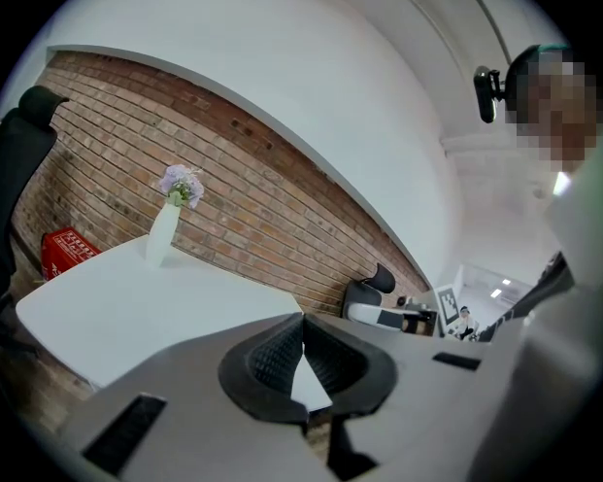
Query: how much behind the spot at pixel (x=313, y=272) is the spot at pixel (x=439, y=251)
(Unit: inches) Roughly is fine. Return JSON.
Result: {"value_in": 25}
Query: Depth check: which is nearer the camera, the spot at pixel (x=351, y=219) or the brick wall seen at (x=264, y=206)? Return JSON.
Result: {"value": "brick wall seen at (x=264, y=206)"}
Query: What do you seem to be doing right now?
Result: Possibly approaching a white table
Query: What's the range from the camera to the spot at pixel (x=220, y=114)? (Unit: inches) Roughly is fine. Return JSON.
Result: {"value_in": 20}
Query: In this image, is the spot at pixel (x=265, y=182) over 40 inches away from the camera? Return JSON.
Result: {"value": false}
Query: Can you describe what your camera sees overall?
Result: I see an indoor, office-like space with a white table in front of a brick wall, and a vase of flowers on the table. There are black chairs on the left and farther back, a red object on the floor at the left, and people on the right, one of them close by with a blurred-out face. My dark gripper fingers are at the bottom of the view.
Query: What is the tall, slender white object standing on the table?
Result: It is a white vase holding light purple flowers.
